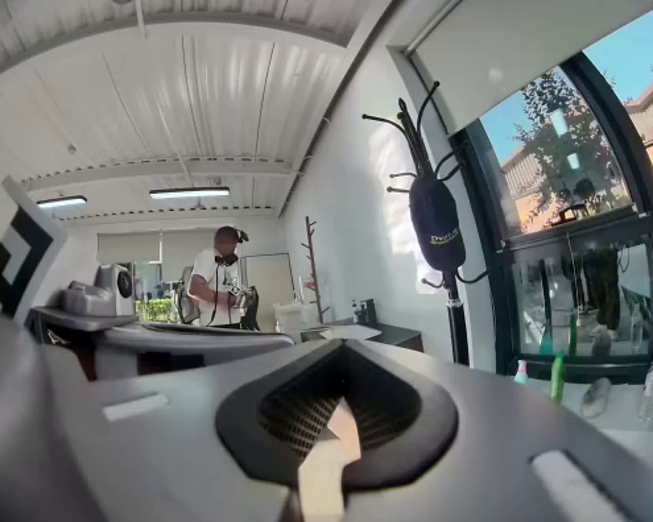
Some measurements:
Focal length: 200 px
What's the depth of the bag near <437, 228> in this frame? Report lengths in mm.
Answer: Looks like 448 mm.
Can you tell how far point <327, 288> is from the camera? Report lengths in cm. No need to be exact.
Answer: Its depth is about 216 cm.
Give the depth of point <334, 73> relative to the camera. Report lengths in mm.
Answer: The camera is 1202 mm from point <334, 73>.
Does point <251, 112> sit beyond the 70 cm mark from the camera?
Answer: yes
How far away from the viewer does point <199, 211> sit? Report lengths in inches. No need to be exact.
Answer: 151 in or so.
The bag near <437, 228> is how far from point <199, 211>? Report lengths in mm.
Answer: I'd say 4616 mm.
